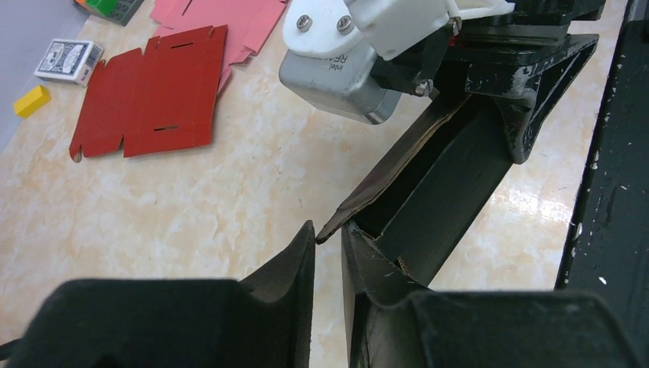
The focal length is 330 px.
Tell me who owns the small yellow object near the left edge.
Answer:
I can't tell from the photo who owns it.
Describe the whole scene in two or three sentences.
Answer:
Black gripper fingers reach in from the bottom towards the edge of an open black box, with white and grey robot parts above it. The pale, marbled surface also holds a flat red piece of cardboard with slots, some pink sheets, a small white patterned box and a small yellow block.
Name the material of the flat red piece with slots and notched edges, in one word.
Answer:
Cardboard
Seen from the camera, which is farther off, the paper box near (439, 188) or the surface at (28, 151)? Answer in a sentence.
Answer:
Comparing how far the paper box near (439, 188) and the surface at (28, 151) are from the camera, the farther is the surface at (28, 151).
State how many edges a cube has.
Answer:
A cube has 12 edges.
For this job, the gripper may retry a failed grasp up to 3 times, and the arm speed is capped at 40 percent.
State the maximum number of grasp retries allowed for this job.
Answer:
Up to 3 retries are allowed.
Tell me how far into the scene the surface at (86, 18) sits, measured from the camera. (in millimeters) A rough figure will do. Answer in a sentence.
Answer:
Seen from the camera, the surface at (86, 18) lies at a depth of 534 millimetres.
